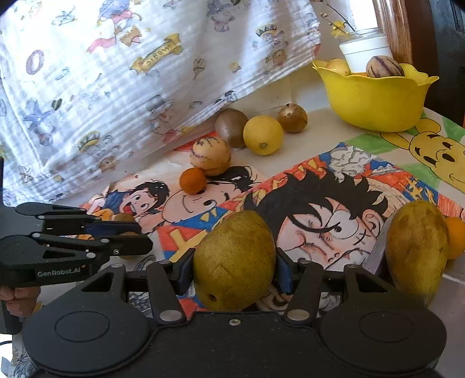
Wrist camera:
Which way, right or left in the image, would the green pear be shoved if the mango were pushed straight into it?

left

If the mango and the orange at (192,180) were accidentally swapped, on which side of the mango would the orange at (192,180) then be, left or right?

right

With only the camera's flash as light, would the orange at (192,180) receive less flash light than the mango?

yes

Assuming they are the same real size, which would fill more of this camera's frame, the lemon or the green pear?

the green pear

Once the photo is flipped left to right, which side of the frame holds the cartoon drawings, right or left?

left

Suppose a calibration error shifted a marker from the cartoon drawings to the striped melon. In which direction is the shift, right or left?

left

